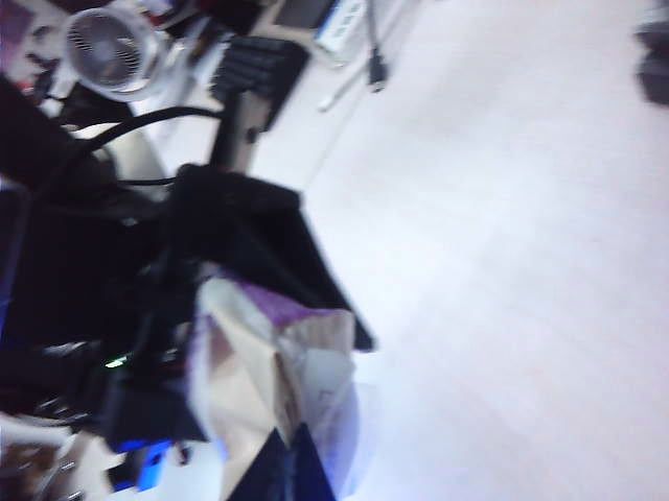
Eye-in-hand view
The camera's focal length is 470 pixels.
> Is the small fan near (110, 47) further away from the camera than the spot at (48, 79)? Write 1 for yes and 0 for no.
0
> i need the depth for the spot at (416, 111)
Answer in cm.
45.0
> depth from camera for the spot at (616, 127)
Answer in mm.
287
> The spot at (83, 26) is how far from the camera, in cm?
114.7
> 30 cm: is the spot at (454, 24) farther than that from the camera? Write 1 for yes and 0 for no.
1
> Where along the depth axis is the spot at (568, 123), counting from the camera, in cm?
31.5
